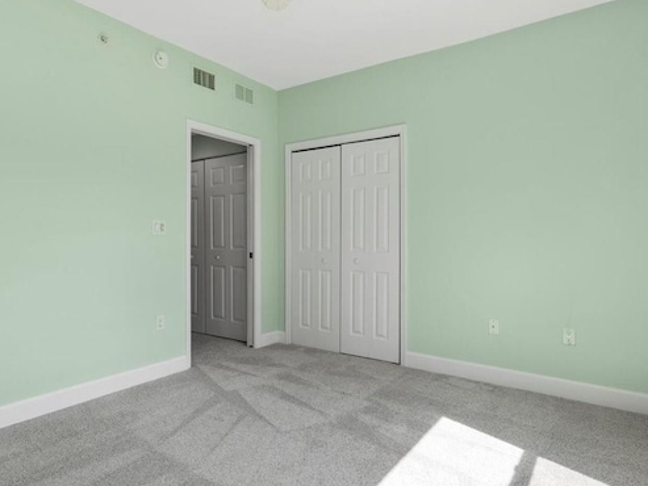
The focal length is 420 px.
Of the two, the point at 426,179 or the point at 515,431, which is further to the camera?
the point at 426,179

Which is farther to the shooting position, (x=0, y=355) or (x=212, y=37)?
(x=212, y=37)

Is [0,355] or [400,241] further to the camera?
[400,241]

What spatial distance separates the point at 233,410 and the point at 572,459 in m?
1.99

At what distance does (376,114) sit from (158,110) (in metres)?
1.98

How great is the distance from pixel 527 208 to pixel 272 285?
2637mm

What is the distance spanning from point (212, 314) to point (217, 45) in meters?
3.00

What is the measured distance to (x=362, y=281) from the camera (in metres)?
4.12

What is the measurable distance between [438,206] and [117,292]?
274cm

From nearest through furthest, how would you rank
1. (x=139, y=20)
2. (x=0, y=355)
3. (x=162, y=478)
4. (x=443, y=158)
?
(x=162, y=478), (x=0, y=355), (x=139, y=20), (x=443, y=158)

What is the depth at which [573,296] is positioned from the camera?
3.13 meters

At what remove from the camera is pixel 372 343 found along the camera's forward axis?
405 cm

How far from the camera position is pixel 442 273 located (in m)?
3.68

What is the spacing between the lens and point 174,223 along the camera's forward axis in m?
3.56

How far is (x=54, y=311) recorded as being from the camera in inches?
108

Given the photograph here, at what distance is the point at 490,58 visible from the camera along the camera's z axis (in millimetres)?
3435

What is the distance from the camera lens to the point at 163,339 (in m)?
3.49

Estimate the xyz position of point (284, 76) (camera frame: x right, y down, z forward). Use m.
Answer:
(-0.41, -1.71, 4.27)

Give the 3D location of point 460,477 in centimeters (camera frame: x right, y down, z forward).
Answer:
(66, 115, 207)

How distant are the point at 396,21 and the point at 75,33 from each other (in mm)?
2329

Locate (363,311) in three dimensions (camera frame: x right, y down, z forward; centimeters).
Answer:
(38, 68, 412)

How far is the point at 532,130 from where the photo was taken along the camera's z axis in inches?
128

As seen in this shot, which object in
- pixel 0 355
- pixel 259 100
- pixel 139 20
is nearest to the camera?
pixel 0 355
